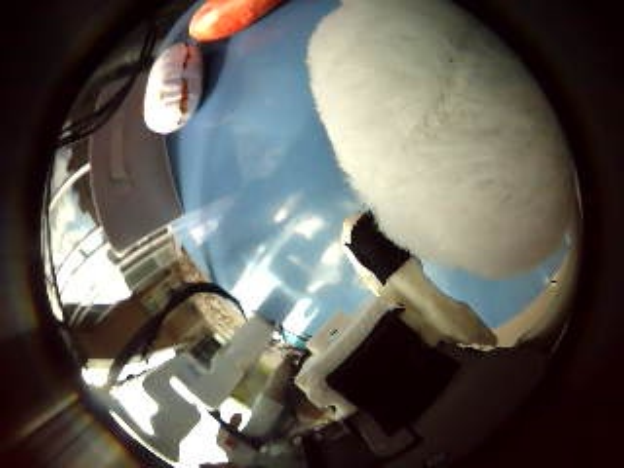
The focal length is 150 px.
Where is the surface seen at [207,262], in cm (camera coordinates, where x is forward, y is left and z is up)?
(29.1, 23.6, -7.3)

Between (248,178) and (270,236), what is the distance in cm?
5.8

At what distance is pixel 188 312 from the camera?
445.1 centimetres

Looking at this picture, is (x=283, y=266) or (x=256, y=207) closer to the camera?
(x=256, y=207)

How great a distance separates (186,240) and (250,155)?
36.3 centimetres

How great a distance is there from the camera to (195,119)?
0.115 m

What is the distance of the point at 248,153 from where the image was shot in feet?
0.350

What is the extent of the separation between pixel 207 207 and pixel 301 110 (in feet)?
0.580

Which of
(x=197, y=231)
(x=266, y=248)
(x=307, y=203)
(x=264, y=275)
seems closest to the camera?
(x=307, y=203)

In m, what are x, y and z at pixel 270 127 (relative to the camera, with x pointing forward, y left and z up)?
(0.088, 0.029, 0.072)

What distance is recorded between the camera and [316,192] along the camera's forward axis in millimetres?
97

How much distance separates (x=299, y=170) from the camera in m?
0.095

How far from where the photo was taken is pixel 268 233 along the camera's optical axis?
0.140 m

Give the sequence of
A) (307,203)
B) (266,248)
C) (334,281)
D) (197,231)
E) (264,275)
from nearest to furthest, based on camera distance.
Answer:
1. (307,203)
2. (334,281)
3. (266,248)
4. (264,275)
5. (197,231)

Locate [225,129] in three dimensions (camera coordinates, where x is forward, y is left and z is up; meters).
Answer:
(0.105, 0.078, 0.091)

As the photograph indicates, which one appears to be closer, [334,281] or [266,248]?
[334,281]

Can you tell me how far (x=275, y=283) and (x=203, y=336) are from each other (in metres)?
8.009

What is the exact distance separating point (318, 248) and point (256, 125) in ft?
0.352

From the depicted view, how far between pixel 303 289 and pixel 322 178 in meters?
0.121

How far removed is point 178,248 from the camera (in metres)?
3.398

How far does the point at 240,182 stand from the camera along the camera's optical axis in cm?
12.5

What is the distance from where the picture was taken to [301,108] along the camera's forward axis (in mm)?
74

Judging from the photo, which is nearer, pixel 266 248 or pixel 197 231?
pixel 266 248
